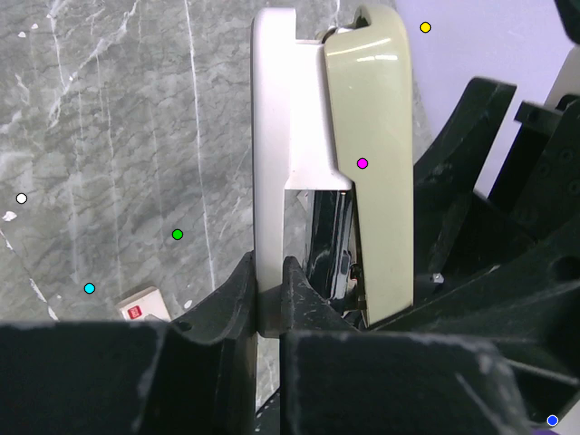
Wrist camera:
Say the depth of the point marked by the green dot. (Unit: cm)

30.0

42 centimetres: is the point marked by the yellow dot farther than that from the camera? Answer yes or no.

Yes

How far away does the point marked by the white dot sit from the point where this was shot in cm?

23.0

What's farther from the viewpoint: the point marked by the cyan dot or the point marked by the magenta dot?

point marked by the cyan dot

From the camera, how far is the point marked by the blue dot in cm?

11.9

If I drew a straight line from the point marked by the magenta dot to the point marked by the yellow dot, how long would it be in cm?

62.3

